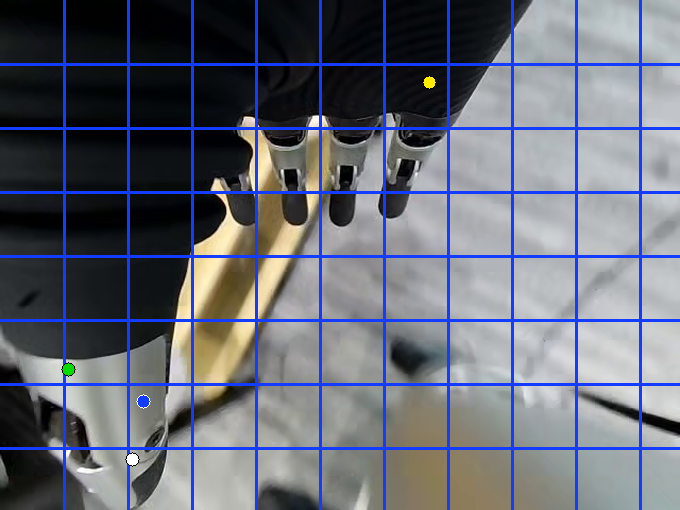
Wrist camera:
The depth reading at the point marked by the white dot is 7.4 cm.
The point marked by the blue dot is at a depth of 7.0 cm.
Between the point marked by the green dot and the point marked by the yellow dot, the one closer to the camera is the point marked by the green dot.
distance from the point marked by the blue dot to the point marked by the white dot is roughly 1.5 cm
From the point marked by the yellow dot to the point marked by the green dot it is 9.9 cm.
